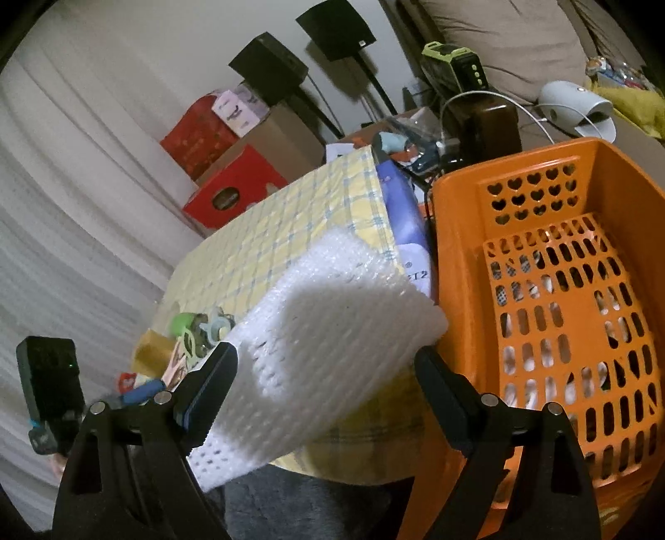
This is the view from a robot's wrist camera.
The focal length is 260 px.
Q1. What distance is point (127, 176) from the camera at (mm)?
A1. 553mm

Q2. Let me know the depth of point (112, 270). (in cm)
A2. 52.9cm

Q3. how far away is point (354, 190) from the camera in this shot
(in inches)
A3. 11.3in

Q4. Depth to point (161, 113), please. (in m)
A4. 0.699m

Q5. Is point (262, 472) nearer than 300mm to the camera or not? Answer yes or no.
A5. yes

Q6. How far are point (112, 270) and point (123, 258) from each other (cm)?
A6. 6.1cm

